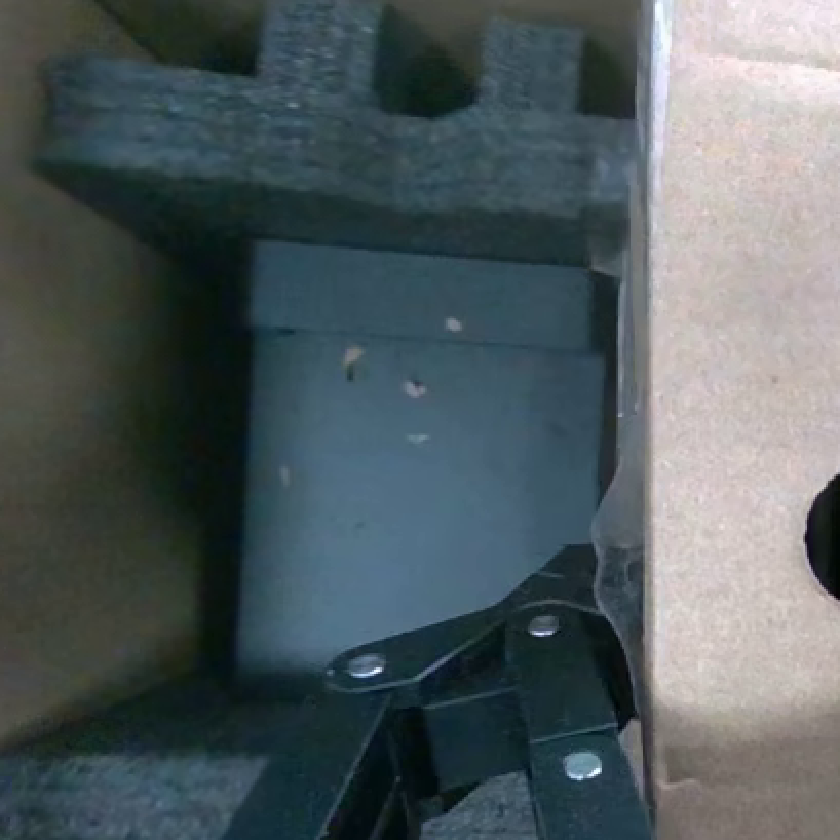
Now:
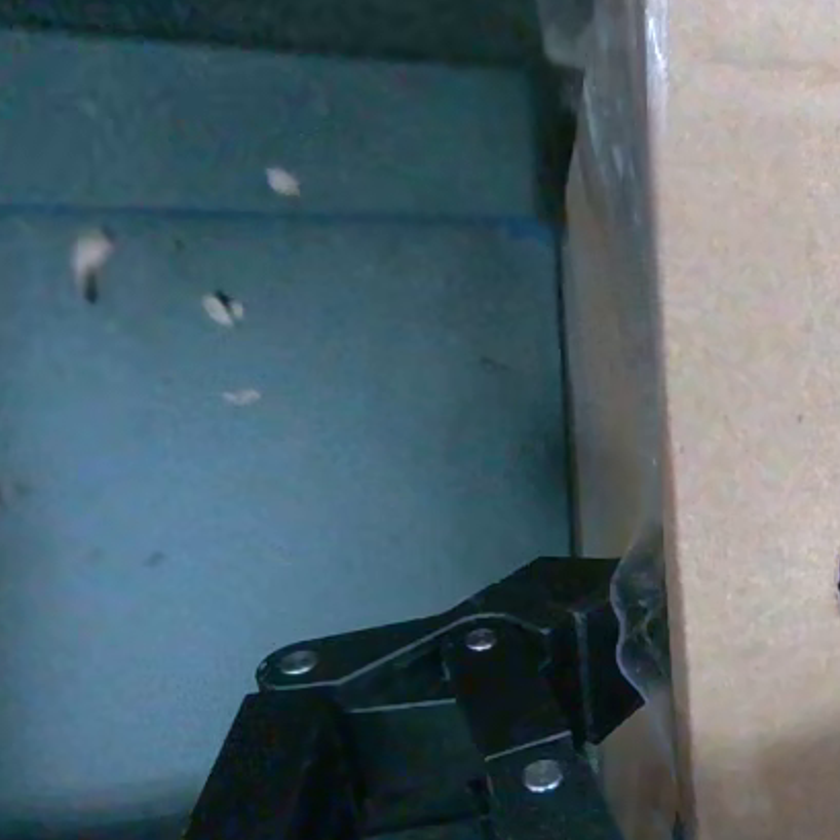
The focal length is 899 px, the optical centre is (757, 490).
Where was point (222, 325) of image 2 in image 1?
[413, 397]
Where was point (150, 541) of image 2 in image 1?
[360, 514]
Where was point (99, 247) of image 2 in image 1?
[358, 352]
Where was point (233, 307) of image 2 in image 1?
[420, 388]
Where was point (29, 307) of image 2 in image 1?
[319, 382]
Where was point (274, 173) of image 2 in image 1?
[450, 320]
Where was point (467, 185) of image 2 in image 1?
[553, 328]
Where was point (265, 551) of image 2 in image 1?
[420, 527]
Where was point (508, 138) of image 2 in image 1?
[579, 302]
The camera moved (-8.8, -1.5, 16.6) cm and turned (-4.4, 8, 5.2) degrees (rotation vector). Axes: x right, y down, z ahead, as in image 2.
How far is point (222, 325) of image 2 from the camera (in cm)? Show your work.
Match in image 1: (413, 397)
Lens distortion: small
Corrected for the turn = (413, 397) rotated by (4.4, -8, -5.2) degrees = (244, 358)
Parallax in y = 358 − 325 = 33 px
Pixels from centre = 358 − 490 = -132 px
Depth = (focal length × move down − pixels from centre × move ahead) ÷ parallax = (899 × (-1.5) − (-132) × 16.6) ÷ 33 = (-1348.5 − (-2191.2)) ÷ 33 = 842.7 ÷ 33 = 25.5 cm
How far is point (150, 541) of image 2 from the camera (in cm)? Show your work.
Match in image 1: (360, 514)
Lens distortion: small
Corrected for the turn = (360, 514) rotated by (4.4, -8, -5.2) degrees = (200, 489)
Parallax in y = 489 − 541 = -52 px
Pixels from centre = 489 − 490 = -1 px
Depth = (focal length × move down − pixels from centre × move ahead) ÷ parallax = (899 × (-1.5) − (-1) × 16.6) ÷ (-52) = (-1348.5 − (-16.6)) ÷ (-52) = -1331.9 ÷ (-52) = 25.6 cm
